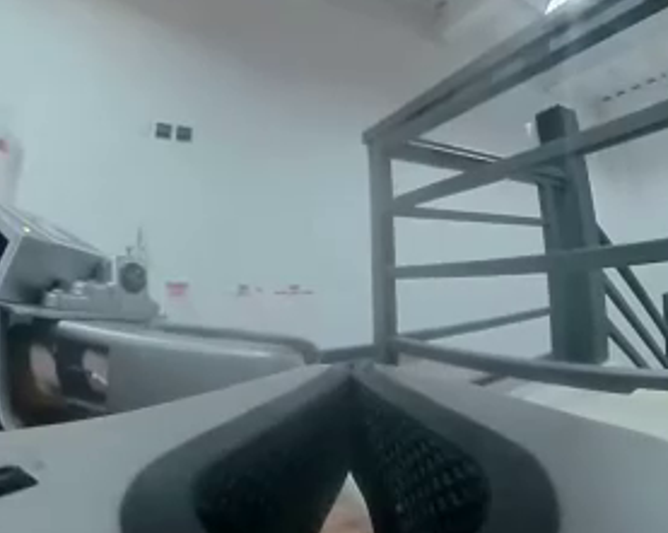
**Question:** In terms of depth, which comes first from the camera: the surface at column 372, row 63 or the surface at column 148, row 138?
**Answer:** The surface at column 148, row 138

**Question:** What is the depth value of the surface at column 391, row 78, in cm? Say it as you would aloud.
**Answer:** Two hundred eighty-seven centimetres

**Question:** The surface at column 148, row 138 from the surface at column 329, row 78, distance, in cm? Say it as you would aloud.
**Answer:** One hundred forty-five centimetres

